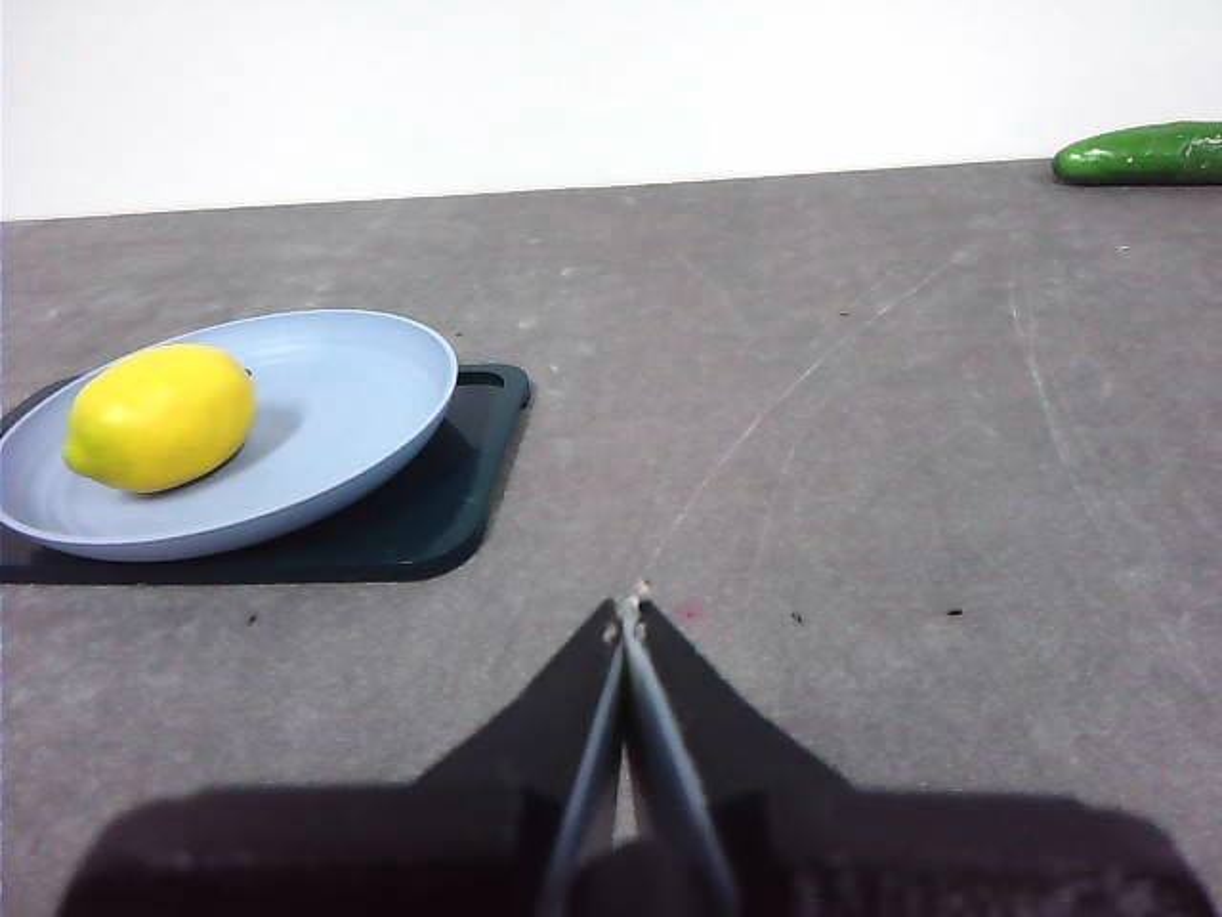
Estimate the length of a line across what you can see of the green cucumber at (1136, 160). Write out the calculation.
Real size ≈ 4.3 cm
Edges: (1136, 127), (1137, 185)
Size in the image = √((1137 − 1136)² + (185 − 127)²) = 58 px
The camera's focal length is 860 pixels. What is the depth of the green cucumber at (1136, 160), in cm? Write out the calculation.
Distance = focal length × real size ÷ size in the image = 860 × 4.3 ÷ 58 = 63.8 cm
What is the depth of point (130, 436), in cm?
34.0
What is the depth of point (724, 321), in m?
0.506
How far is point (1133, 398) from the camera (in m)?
0.401
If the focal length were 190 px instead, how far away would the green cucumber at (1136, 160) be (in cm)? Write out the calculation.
Distance = focal length × real size ÷ size in the image = 190 × 4.3 ÷ 58 = 14.1 cm
